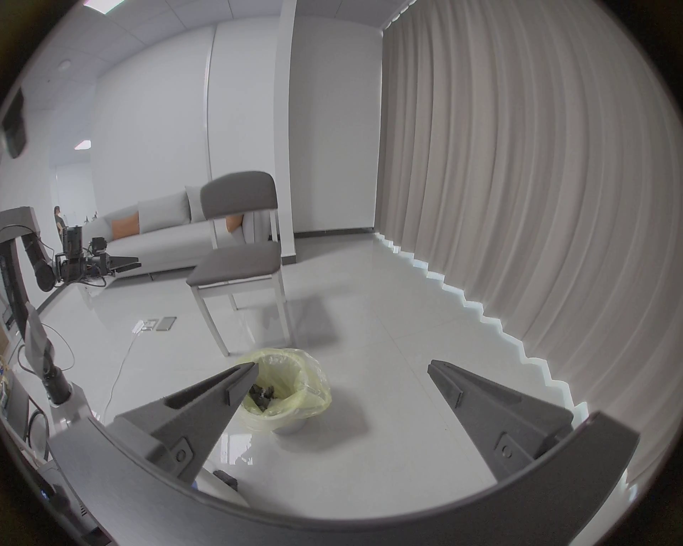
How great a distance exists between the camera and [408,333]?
3.085 feet

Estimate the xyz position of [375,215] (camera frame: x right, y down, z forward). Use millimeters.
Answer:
(460, -784, 2401)

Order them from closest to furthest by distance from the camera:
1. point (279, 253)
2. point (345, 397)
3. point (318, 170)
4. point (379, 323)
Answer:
1. point (345, 397)
2. point (279, 253)
3. point (379, 323)
4. point (318, 170)

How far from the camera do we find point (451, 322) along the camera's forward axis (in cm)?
100.6

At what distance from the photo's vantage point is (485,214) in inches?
38.49

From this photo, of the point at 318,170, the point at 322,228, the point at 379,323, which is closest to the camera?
the point at 379,323

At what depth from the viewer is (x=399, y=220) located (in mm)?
1853

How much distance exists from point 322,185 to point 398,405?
2.19 meters

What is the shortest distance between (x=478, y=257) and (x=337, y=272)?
106.8 cm

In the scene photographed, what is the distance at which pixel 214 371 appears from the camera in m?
0.70

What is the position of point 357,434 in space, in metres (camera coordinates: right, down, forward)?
(0.057, 0.565, 0.517)

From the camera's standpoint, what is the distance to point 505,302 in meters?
0.87

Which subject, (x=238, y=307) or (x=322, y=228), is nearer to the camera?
(x=238, y=307)

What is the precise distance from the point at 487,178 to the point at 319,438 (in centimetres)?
157.9

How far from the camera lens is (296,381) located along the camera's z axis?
51.8 cm

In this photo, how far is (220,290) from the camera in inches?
25.14

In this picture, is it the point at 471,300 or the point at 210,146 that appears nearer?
the point at 471,300

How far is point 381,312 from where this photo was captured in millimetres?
1100

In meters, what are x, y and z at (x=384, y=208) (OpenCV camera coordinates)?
(0.529, -0.791, 2.147)

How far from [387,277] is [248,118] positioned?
2213mm

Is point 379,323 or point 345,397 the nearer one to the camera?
point 345,397

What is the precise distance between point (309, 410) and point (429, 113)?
6.774 feet

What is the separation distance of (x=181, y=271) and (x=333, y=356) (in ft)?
5.89
